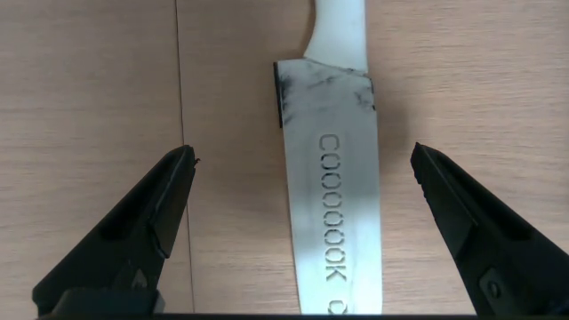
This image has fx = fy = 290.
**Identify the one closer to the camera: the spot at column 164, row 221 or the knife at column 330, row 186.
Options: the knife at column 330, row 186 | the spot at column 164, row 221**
the spot at column 164, row 221

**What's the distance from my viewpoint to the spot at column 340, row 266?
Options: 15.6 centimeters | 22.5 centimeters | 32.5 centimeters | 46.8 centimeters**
15.6 centimeters

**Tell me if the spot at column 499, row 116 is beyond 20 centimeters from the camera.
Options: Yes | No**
No

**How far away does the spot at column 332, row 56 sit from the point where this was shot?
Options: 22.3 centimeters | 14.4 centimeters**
14.4 centimeters

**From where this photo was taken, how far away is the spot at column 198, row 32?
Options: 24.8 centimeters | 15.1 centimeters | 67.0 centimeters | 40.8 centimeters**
15.1 centimeters

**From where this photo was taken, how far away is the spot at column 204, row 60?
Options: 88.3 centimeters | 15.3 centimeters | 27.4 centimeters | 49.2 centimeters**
15.3 centimeters

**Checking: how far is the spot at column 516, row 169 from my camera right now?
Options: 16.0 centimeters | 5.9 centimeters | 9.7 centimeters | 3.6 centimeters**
16.0 centimeters

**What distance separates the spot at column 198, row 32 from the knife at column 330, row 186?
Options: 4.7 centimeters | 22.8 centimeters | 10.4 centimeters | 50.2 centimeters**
10.4 centimeters

